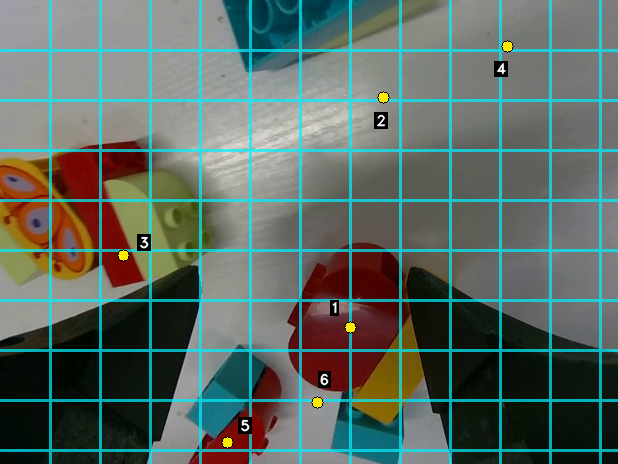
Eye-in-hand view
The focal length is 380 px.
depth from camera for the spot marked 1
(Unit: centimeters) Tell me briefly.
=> Estimated at 15.3 cm.
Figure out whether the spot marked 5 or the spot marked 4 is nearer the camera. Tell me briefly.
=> The spot marked 4.
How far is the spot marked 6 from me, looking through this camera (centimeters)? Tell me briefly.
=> Depth: 21.0 cm.
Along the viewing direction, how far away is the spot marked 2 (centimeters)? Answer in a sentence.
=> Its depth is about 15.9 cm.
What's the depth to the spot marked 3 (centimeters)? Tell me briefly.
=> Close to 17.0 cm.
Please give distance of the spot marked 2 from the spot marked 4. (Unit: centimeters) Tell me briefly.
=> Around 5.0 cm, point to point.
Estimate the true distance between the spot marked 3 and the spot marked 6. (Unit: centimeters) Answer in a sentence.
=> They're about 12.9 cm apart.
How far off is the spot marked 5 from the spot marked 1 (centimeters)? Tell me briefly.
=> Best guess: 9.7 cm.
